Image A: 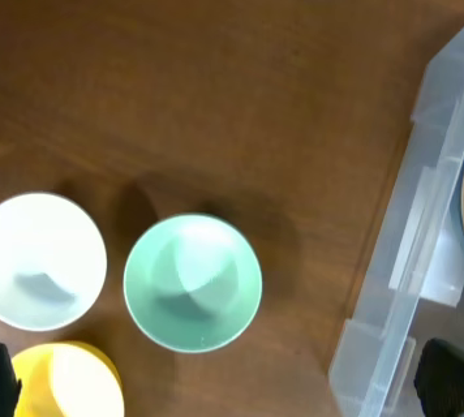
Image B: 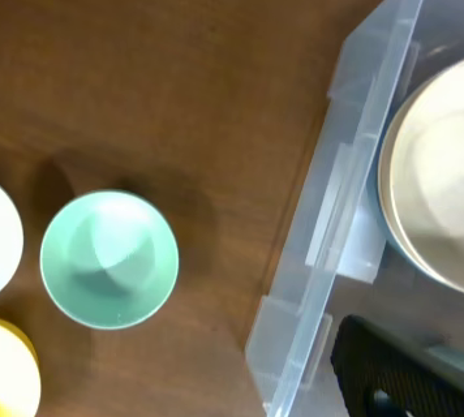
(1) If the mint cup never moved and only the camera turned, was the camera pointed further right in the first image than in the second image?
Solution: No.
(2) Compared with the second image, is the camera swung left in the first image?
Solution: Yes.
